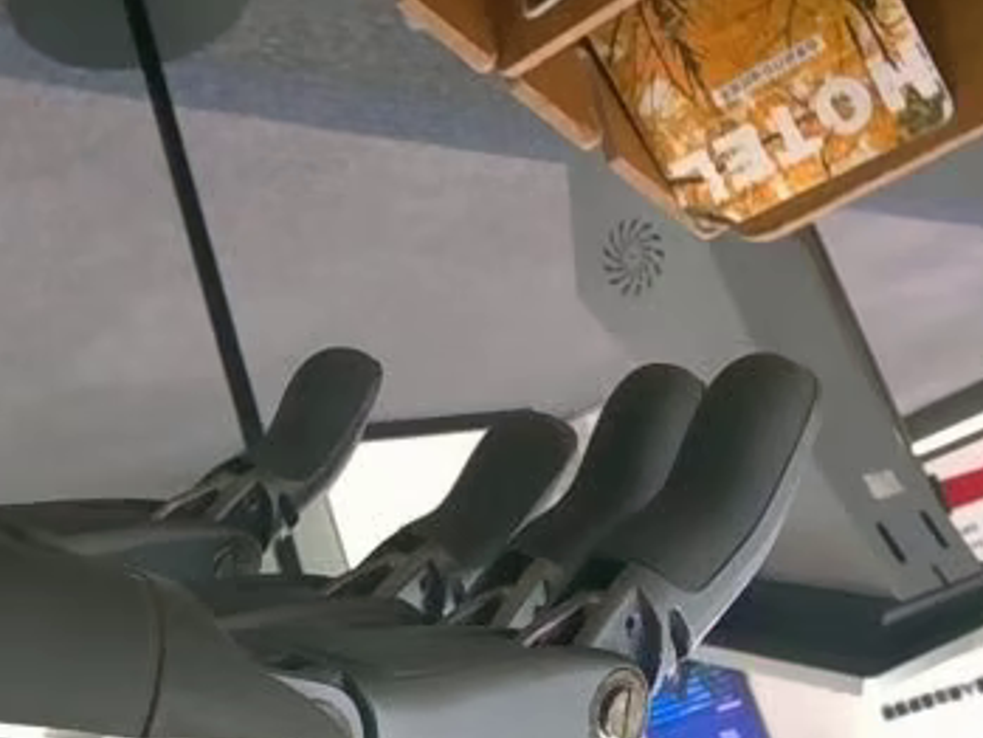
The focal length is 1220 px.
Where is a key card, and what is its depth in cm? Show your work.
Pixel: (784, 52)
Edge pixels: (644, 142), (903, 0)
Span in the image = sqrt((903 - 644)**2 + (142 - 0)**2) = 295 px
Physical span ~ 5.0 cm
Distance from the camera = focal length * physical span / span in the image = 1220 * 5.0 / 295 = 20.7 cm
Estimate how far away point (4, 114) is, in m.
1.555
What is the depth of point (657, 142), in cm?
21.9
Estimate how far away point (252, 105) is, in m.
1.699
